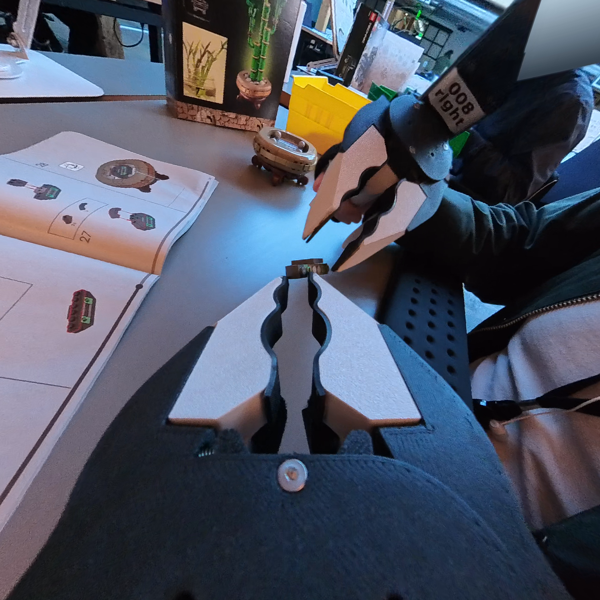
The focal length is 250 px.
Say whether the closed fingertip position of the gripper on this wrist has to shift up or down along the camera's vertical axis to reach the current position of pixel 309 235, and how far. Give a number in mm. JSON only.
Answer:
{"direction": "up", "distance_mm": 28}

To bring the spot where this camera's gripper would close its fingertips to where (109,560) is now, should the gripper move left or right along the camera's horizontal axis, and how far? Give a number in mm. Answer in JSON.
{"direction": "left", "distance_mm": 30}

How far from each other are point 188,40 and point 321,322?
50.1 centimetres

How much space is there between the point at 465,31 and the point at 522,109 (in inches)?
235.29

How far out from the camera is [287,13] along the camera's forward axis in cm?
40.1

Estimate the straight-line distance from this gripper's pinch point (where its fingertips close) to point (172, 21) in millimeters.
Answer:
457

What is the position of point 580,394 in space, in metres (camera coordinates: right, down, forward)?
(0.222, 0.074, 0.199)

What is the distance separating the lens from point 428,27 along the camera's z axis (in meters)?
4.814

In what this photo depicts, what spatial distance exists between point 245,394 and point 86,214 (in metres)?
0.233

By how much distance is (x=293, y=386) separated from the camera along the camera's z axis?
0.191 metres

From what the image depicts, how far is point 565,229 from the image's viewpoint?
29.2cm

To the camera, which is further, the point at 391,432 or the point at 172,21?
the point at 172,21

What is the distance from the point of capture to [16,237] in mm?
192

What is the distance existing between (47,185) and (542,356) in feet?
1.577

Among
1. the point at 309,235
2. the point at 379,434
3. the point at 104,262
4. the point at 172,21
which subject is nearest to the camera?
the point at 379,434

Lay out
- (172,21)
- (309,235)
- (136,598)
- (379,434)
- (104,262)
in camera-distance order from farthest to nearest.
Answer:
(172,21) > (104,262) > (309,235) > (379,434) > (136,598)

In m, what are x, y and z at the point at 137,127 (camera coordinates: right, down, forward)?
(-0.236, -0.250, 0.364)

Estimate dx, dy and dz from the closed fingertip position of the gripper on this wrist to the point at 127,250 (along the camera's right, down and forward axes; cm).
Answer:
(-14.1, -2.6, 5.5)

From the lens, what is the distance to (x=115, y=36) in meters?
2.020

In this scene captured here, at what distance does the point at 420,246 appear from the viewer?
0.339m

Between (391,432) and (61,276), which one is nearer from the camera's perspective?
(391,432)

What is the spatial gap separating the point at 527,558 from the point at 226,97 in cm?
58.6

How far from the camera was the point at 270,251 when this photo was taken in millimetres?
286

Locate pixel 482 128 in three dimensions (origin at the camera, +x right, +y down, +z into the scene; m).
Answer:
(0.659, -0.622, 0.912)

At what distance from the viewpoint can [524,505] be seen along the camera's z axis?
0.642ft

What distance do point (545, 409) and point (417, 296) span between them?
143 millimetres

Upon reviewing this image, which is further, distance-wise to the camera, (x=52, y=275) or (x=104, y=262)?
(x=104, y=262)
